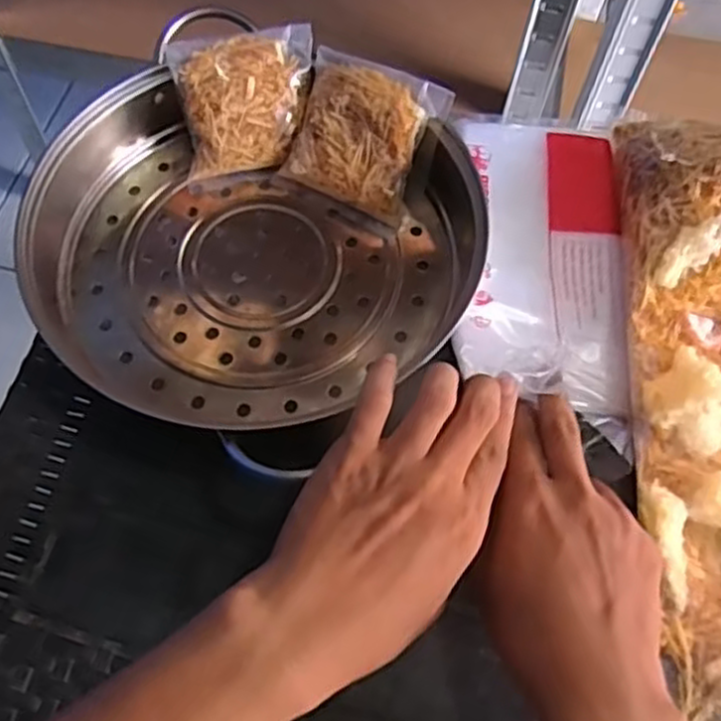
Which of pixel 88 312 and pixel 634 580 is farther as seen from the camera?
pixel 88 312

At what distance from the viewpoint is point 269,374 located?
17.44 inches

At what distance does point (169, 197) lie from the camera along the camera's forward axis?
0.495 m

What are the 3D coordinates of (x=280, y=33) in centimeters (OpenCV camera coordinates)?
(-5.2, -21.1, 47.2)

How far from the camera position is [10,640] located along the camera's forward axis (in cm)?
37.5

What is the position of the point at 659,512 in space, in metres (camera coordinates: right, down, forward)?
(0.142, 0.072, 0.372)

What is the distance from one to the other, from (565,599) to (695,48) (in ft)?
2.678

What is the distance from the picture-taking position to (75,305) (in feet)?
1.499

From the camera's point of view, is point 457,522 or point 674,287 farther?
point 674,287

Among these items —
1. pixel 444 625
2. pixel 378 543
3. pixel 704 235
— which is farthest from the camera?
pixel 704 235

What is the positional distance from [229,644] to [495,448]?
0.151 metres

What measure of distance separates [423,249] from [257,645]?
0.273 m

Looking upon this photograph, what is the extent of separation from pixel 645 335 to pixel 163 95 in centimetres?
33.6

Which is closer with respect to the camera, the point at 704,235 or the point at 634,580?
the point at 634,580

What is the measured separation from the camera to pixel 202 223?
48.8 cm

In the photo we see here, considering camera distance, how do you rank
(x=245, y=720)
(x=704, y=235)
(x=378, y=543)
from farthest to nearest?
(x=704, y=235) > (x=378, y=543) > (x=245, y=720)

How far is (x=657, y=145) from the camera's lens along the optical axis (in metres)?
0.475

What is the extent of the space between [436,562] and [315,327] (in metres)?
0.180

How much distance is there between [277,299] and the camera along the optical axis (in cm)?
46.4

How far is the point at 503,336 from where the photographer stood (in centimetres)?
43.8

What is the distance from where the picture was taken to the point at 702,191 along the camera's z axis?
432mm

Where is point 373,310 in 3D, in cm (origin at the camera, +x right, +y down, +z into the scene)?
(0.8, -3.1, 46.2)

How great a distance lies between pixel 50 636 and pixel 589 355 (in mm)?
323
